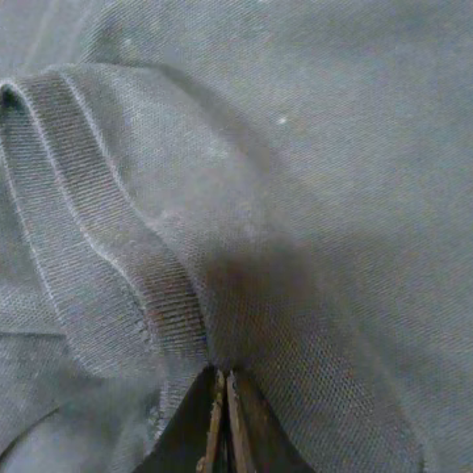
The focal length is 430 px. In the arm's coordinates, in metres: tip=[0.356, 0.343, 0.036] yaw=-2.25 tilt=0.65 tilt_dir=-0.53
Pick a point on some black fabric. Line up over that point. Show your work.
Black fabric: at (301, 191)
Spot straight below the gripper: (239, 372)
Offset right in the image: about 0.022 m
Offset up in the image: about 0.059 m
Image right, in the arm's axes = (cos(yaw), sin(yaw)) = (cos(-2.25), sin(-2.25)) = (-0.628, -0.778)
Image up, in the arm's axes = (-sin(yaw), cos(yaw)) = (0.778, -0.628)
Move = offset right * image right + offset up * image up = 0.022 * (-0.628, -0.778) + 0.059 * (0.778, -0.628) = (0.032, -0.054) m
Target = tip + move = (0.356, 0.343) + (0.032, -0.054) = (0.388, 0.289) m
Length of the move = sqrt(0.032^2 + (-0.054)^2) = 0.063 m
Lined up before the move (within 0.02 m)? 0.063 >= 0.02, so no
